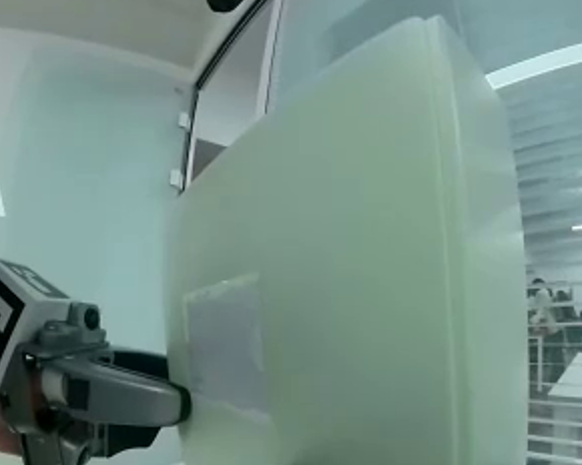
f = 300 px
What distance separates pixel (x=442, y=225) from the camera? -> 57 mm.
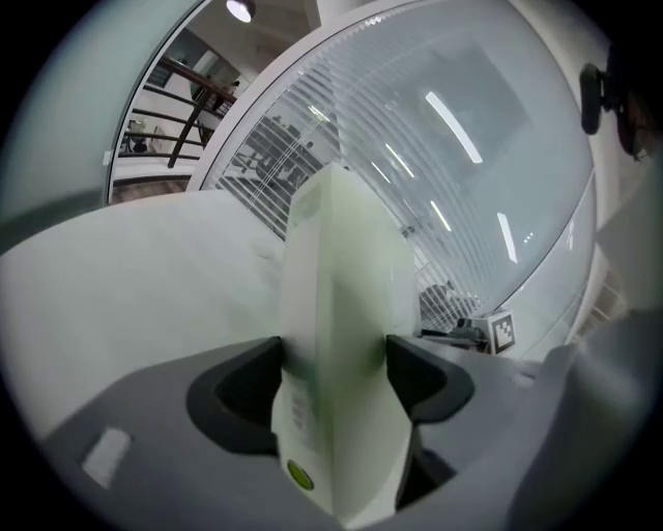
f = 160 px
What distance separates pixel (x=195, y=186) from the camera? -> 340 mm.
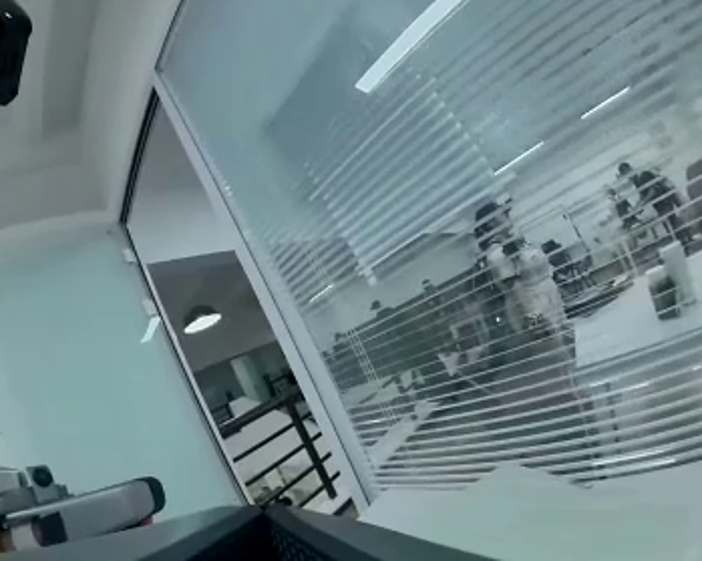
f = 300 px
What distance separates pixel (x=186, y=370) from the camera? -> 1299 mm.
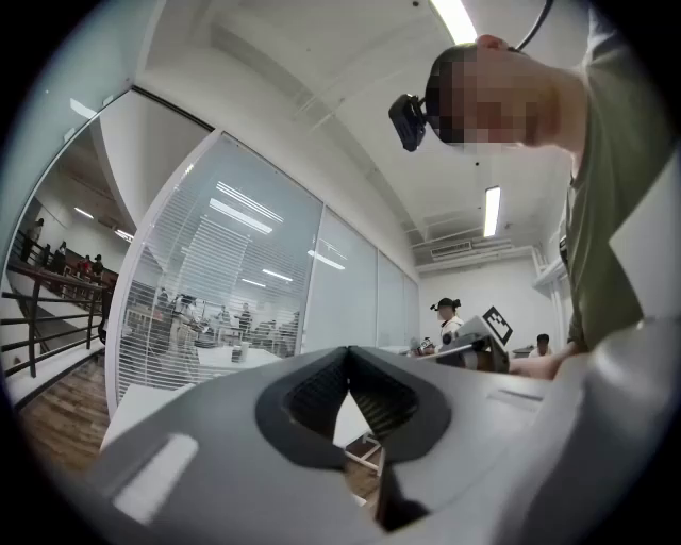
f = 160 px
What distance separates pixel (x=248, y=208) from the camera? -> 912 mm.
